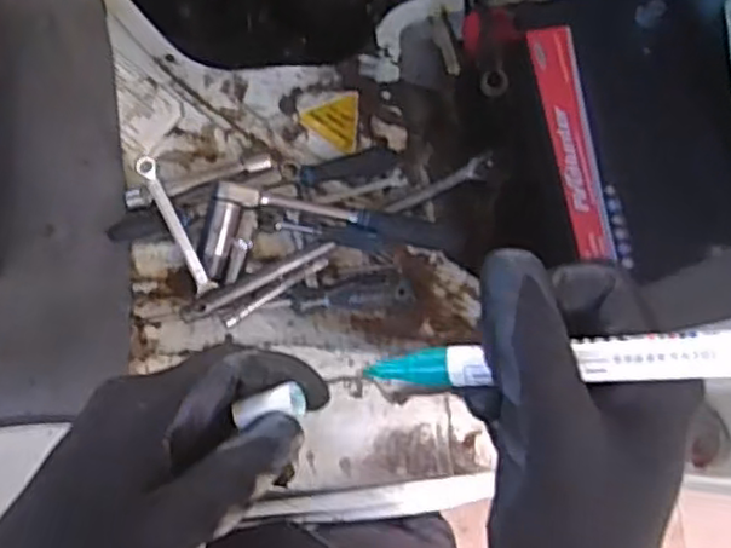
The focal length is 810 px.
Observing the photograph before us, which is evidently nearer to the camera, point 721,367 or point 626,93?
point 721,367

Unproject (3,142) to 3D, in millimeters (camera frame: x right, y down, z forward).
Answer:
(-384, -138, 813)

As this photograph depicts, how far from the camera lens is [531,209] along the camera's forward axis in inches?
31.78

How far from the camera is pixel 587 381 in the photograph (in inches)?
12.05

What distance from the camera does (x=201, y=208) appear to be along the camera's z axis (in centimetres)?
78.7

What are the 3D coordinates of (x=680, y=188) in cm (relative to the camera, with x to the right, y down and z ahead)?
(28.6, -8.1, 78.1)

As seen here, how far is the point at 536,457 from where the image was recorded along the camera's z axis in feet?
0.98

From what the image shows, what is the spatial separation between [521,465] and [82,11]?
695 millimetres

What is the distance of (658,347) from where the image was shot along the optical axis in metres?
0.30

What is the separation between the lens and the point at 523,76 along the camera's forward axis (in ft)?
2.70

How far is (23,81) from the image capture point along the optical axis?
2.549ft

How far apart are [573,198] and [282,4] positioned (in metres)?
0.45

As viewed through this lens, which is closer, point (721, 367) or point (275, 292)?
point (721, 367)

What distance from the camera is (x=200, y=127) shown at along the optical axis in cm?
80.2

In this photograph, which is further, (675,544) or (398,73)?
(675,544)

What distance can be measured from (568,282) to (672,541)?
4.446ft

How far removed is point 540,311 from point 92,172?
1.933ft

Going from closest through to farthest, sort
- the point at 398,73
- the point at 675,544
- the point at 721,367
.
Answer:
the point at 721,367 → the point at 398,73 → the point at 675,544

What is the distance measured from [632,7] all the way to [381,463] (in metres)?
0.50

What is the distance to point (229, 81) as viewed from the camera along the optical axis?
2.637 ft

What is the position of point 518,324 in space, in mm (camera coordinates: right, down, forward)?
(53, 17, 298)

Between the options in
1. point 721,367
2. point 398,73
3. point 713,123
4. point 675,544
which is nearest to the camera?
point 721,367

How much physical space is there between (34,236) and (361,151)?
1.109 feet
